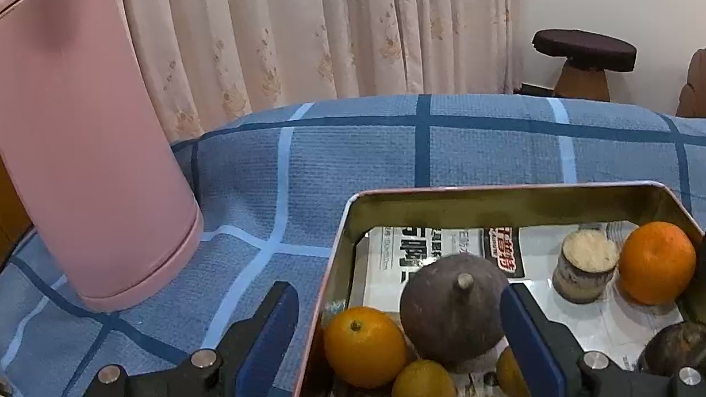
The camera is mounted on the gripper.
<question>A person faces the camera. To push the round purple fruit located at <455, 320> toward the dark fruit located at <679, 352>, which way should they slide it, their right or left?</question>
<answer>left</answer>
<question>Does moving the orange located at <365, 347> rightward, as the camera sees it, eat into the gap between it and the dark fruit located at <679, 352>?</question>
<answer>yes</answer>
